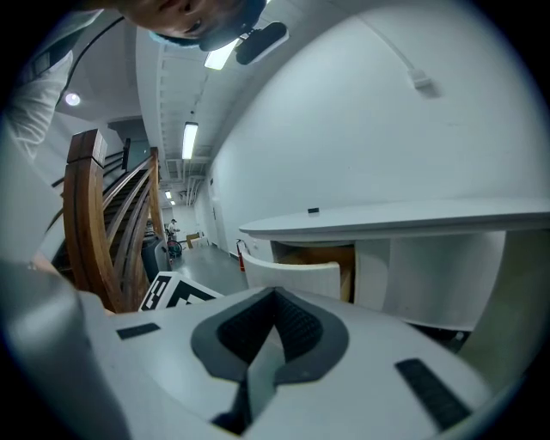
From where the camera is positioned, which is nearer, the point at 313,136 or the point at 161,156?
the point at 313,136

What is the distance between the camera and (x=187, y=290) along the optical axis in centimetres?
12.1

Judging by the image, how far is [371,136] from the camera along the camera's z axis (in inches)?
19.92

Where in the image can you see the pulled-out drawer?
(296, 278)

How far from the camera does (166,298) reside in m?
0.10

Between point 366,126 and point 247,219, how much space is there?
1.51 m

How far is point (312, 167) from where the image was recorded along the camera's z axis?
821 mm

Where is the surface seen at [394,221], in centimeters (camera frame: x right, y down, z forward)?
(13.6, 0.1, 12.0)

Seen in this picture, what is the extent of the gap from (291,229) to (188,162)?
347.8 cm

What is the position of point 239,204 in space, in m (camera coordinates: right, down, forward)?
(-0.515, -0.234, 1.785)

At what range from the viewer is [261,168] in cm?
125.6

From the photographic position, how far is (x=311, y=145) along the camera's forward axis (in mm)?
791

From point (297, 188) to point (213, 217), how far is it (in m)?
2.75

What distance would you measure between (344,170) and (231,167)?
64.90 inches

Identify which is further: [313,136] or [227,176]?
[227,176]

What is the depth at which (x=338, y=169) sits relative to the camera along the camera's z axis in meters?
0.69

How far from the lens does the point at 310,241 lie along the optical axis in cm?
18.5

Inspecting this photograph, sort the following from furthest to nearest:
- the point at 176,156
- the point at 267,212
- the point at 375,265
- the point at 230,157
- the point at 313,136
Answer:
1. the point at 176,156
2. the point at 230,157
3. the point at 267,212
4. the point at 313,136
5. the point at 375,265
